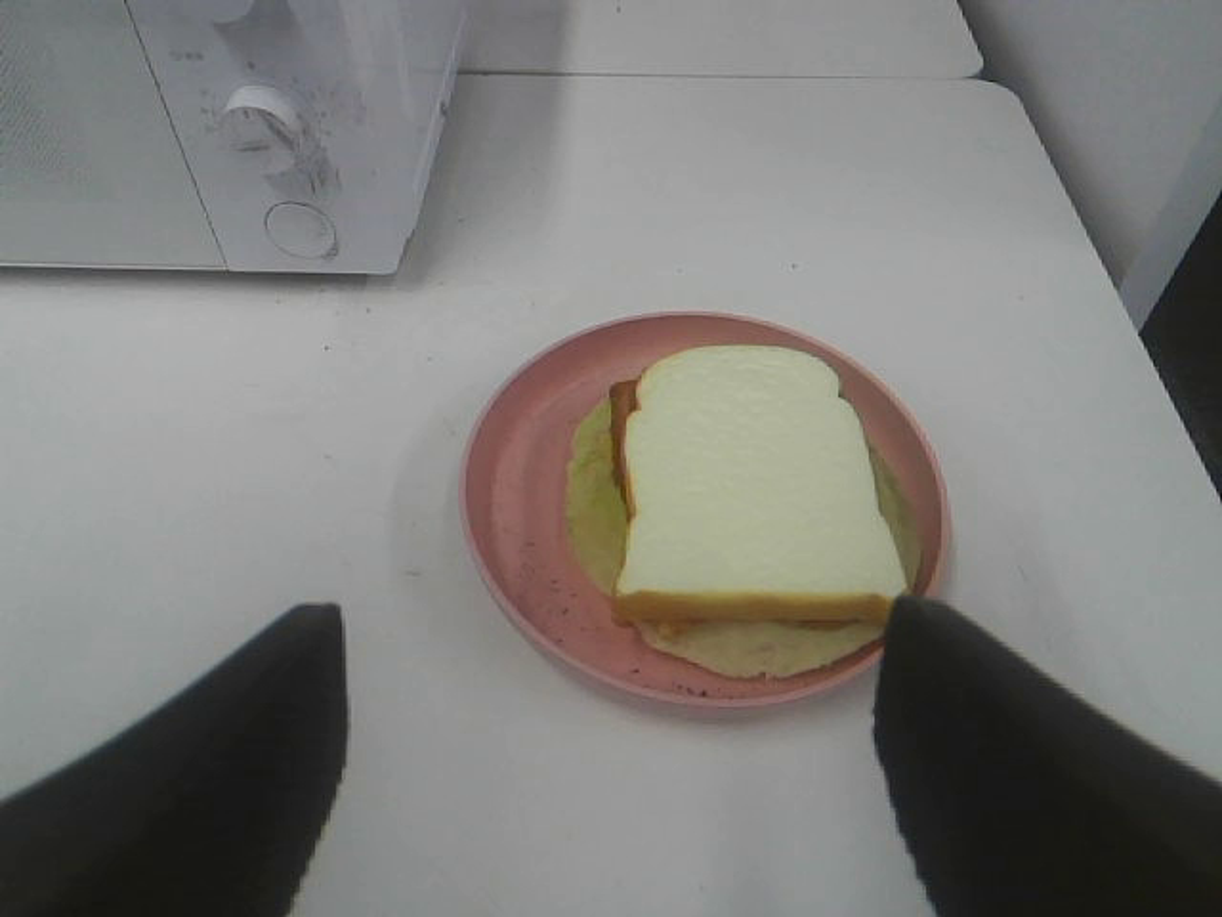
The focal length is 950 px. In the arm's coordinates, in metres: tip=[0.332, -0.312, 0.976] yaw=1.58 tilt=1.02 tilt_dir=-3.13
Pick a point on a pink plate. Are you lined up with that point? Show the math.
Pink plate: pixel (512, 553)
Spot straight below the gripper: below the picture
Gap right in the picture ≈ -0.036 m
Gap up in the picture ≈ 0.158 m
Picture right, in the arm's axes = (cos(yaw), sin(yaw)) = (cos(1.58), sin(1.58)) = (-0.009, 1.000)
Picture up, in the arm's axes = (-sin(yaw), cos(yaw)) = (-1.000, -0.009)
Move = gap right × picture right + gap up × picture up = -0.036 × (-0.009, 1.000) + 0.158 × (-1.000, -0.009) = (-0.158, -0.037) m
Target = tip + move = (0.332, -0.312) + (-0.158, -0.037) = (0.174, -0.349) m
Distance to move = √((-0.158)² + (-0.037)²) = 0.162 m
Lined up (within 0.02 m)? 0.162 ≥ 0.02, so no
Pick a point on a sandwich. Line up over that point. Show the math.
Sandwich: pixel (757, 488)
Spot straight below the gripper: below the picture
Gap right in the picture ≈ 0.066 m
Gap up in the picture ≈ 0.163 m
Picture right, in the arm's axes = (cos(yaw), sin(yaw)) = (cos(1.58), sin(1.58)) = (-0.009, 1.000)
Picture up, in the arm's axes = (-sin(yaw), cos(yaw)) = (-1.000, -0.009)
Move = gap right × picture right + gap up × picture up = 0.066 × (-0.009, 1.000) + 0.163 × (-1.000, -0.009) = (-0.164, 0.065) m
Target = tip + move = (0.332, -0.312) + (-0.164, 0.065) = (0.168, -0.247) m
Distance to move = √((-0.164)² + 0.065²) = 0.176 m
Lined up to begin with (within 0.02 m)? 0.176 ≥ 0.02, so no
